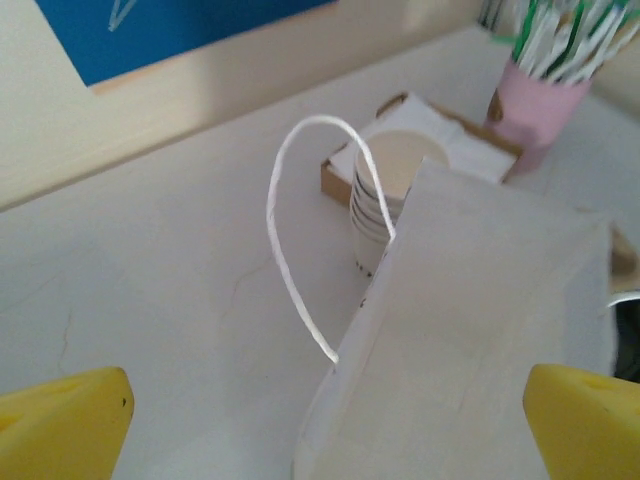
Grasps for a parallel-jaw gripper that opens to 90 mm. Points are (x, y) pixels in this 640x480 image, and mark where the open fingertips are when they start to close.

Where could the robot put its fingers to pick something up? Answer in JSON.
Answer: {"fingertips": [[287, 310], [311, 301]]}

